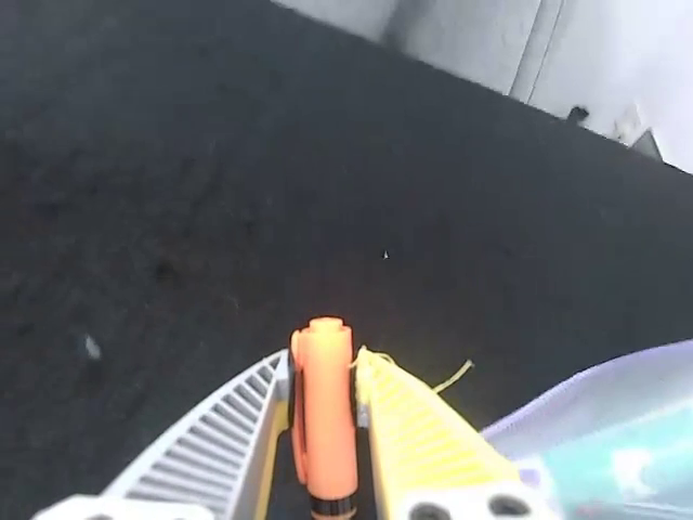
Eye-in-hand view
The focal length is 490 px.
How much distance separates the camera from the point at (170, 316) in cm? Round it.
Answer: approximately 20 centimeters
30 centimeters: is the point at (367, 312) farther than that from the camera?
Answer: no
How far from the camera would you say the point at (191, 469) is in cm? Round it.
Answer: approximately 8 centimeters
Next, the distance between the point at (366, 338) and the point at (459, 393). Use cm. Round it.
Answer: approximately 5 centimeters
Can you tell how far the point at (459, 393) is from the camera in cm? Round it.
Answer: approximately 23 centimeters
